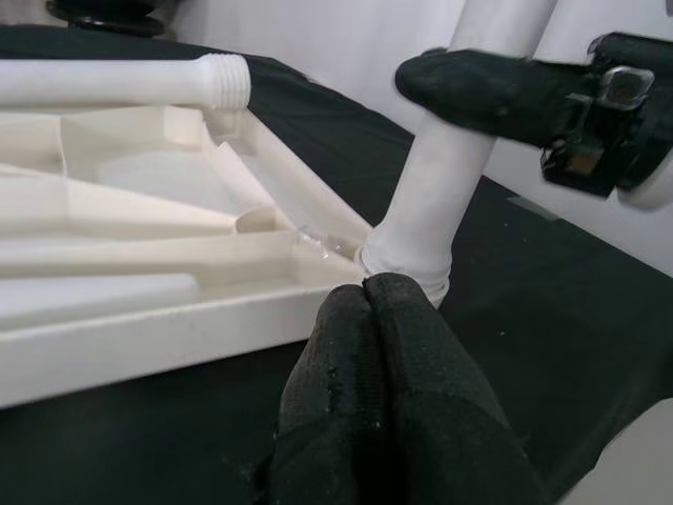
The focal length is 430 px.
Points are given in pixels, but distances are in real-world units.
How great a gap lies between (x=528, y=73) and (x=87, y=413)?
22.9cm

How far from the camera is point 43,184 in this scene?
253 millimetres

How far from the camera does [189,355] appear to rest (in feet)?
0.680

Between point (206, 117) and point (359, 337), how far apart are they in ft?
1.318

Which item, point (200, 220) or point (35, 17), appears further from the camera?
point (35, 17)

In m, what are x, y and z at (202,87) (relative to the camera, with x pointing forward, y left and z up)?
(0.399, 0.132, 0.156)

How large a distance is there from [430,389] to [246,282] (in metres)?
0.218

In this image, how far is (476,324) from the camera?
309 mm

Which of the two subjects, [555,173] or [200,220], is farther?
[200,220]

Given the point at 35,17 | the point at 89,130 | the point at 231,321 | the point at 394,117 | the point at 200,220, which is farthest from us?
the point at 35,17

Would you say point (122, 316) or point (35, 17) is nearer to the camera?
point (122, 316)

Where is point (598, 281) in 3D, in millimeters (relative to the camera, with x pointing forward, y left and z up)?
(414, -246, -26)

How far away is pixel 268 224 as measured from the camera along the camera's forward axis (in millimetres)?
288

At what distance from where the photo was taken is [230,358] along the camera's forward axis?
8.96 inches

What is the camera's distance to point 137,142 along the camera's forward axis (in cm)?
38.8

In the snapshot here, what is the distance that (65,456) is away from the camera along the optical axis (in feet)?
0.562

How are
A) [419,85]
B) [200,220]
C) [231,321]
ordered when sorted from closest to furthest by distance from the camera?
[419,85]
[231,321]
[200,220]

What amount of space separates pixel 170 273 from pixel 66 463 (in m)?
0.101

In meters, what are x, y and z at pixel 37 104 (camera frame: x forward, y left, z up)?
(0.329, 0.238, 0.116)

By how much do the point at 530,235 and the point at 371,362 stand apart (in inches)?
17.55

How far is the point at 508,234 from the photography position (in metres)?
0.455

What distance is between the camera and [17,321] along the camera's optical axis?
18.4cm

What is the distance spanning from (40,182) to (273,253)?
0.472ft
